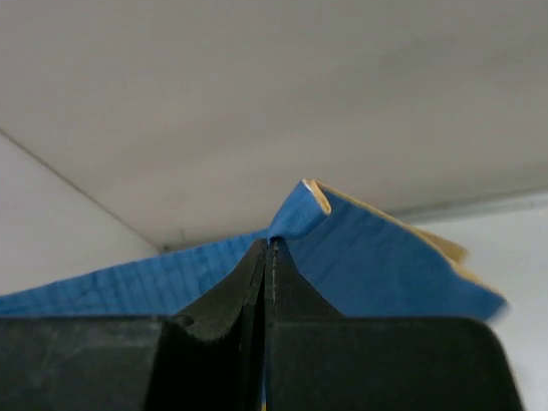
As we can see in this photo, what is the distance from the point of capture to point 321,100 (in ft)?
1.755

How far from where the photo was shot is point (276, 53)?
49.3 cm

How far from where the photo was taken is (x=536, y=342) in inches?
17.72

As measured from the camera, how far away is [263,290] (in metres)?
0.096

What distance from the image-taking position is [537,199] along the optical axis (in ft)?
1.808

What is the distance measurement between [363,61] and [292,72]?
92 millimetres

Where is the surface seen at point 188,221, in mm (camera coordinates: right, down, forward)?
(-185, 33, 864)

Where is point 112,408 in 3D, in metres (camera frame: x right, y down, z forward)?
(-0.012, 0.015, 0.030)

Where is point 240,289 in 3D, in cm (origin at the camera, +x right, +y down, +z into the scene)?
(-0.8, 2.0, 9.5)

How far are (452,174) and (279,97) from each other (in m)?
0.285

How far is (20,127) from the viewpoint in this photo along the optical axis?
723 millimetres

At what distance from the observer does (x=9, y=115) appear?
70.4cm

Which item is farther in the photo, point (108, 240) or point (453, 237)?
point (108, 240)

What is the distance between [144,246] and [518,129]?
2.669 feet

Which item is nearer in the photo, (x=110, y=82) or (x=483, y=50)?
(x=483, y=50)

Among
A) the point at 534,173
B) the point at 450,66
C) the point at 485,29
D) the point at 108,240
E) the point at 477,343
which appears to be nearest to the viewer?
the point at 477,343

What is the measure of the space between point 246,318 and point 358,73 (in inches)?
18.36

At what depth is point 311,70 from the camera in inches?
19.79

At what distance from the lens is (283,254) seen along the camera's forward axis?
124 millimetres

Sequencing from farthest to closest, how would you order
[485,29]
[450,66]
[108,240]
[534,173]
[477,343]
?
[108,240] > [534,173] > [450,66] > [485,29] > [477,343]

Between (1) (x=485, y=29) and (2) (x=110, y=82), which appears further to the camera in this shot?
(2) (x=110, y=82)

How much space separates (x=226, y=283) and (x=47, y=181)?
84.1cm

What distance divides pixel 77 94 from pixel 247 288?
2.101 feet
